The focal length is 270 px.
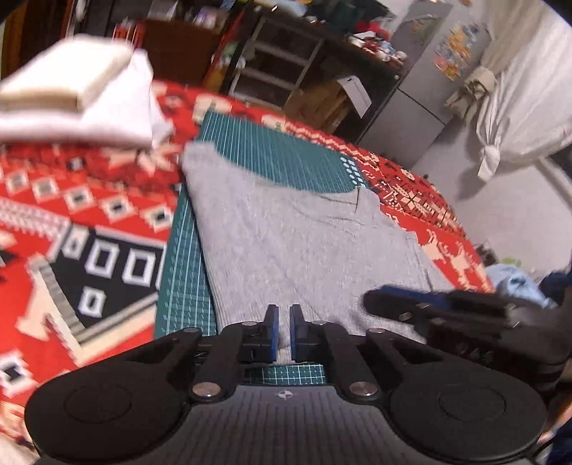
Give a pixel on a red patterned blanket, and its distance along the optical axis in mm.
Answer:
[89,200], 196 mm

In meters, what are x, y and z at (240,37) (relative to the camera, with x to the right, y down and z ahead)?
(-0.260, -1.204, 1.146)

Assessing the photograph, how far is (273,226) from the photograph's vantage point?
0.847ft

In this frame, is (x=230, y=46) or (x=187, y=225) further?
(x=230, y=46)

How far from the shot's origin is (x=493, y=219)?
3.976 ft

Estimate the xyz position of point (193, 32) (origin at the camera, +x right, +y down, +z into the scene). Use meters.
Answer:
(-0.543, -1.274, 1.103)

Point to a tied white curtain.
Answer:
(518, 118)

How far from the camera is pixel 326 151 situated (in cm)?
46.7

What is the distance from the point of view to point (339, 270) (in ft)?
0.883

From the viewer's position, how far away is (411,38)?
3.966 ft

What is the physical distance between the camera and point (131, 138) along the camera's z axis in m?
0.245

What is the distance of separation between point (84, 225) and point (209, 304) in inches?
5.22

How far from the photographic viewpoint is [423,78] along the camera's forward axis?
4.098 ft

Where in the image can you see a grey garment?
(304, 243)

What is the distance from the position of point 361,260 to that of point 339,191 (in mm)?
141

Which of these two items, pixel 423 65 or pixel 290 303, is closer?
pixel 290 303

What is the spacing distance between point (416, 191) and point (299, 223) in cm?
42.6

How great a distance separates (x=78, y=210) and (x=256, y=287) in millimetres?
177

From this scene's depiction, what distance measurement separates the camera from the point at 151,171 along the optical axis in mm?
254

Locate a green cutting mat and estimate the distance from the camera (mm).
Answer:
[286, 157], 388 mm

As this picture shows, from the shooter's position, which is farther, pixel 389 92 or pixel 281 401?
pixel 389 92
